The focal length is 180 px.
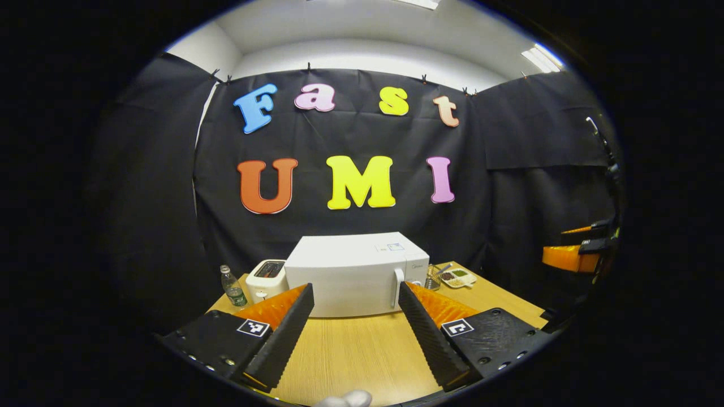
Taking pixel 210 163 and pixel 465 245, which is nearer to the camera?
pixel 210 163

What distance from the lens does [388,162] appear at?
0.907m

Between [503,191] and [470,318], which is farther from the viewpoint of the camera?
[503,191]

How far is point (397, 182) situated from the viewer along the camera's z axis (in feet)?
3.011

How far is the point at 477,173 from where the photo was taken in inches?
37.33

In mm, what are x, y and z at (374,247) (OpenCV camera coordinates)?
(44, 144, 533)

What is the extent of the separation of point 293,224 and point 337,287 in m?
0.480

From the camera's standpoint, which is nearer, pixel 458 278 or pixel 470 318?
pixel 470 318

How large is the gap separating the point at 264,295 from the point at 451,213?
0.992 metres

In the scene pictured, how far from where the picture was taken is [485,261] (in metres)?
0.976

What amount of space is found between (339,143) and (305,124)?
8.55 inches

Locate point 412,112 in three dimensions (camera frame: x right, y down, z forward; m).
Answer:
(0.315, -0.637, 0.922)

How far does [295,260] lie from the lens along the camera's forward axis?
42.4cm

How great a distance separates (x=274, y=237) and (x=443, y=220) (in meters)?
0.894

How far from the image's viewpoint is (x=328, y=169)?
846 millimetres

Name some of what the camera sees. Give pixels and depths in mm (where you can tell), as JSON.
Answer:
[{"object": "small water bottle", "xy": [232, 286]}, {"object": "white microwave oven", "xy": [353, 274], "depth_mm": 427}, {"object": "wooden table", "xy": [350, 350]}, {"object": "white toaster", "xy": [266, 278], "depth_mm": 452}]

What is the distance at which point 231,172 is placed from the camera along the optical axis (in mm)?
704

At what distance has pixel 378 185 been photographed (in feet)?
2.954
